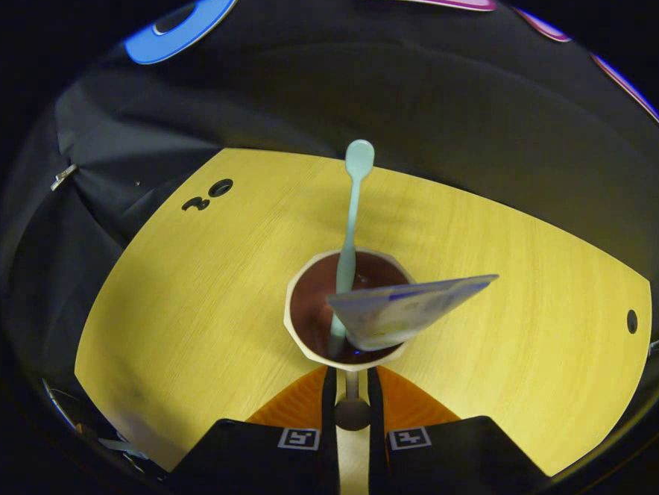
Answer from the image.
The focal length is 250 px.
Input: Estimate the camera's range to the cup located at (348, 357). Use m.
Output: 0.114 m
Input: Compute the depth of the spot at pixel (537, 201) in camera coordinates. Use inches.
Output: 10.1 in
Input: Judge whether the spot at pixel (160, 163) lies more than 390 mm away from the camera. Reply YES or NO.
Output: YES
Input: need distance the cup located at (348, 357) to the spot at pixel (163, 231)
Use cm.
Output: 47.5 cm
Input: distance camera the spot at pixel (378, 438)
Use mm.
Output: 60 mm
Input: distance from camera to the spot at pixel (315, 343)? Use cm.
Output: 11.7 cm
